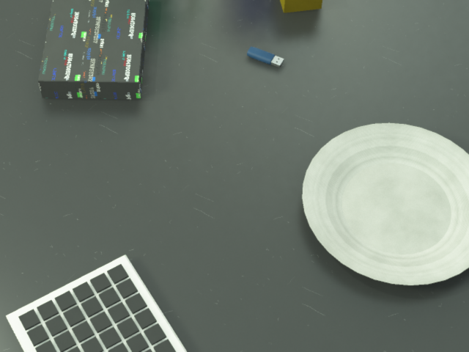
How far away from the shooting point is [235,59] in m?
1.047

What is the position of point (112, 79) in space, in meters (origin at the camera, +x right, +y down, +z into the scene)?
(-0.139, -0.110, 0.984)

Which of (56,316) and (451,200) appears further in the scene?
(451,200)

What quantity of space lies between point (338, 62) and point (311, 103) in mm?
74

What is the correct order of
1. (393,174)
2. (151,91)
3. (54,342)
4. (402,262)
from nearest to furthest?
(54,342), (402,262), (393,174), (151,91)

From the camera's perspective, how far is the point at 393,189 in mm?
937

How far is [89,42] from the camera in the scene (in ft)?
3.334

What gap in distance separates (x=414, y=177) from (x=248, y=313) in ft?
0.807

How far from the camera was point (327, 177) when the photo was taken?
934mm

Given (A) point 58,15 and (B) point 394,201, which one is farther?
(A) point 58,15

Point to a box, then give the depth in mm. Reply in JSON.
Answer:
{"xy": [94, 49], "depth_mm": 1010}

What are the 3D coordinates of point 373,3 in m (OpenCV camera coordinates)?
(0.178, -0.221, 1.107)

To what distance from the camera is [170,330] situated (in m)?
0.826

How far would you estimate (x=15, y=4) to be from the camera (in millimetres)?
1095

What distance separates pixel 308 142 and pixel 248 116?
7.7cm

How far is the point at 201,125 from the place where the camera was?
98.8cm

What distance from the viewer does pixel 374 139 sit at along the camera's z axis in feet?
3.157
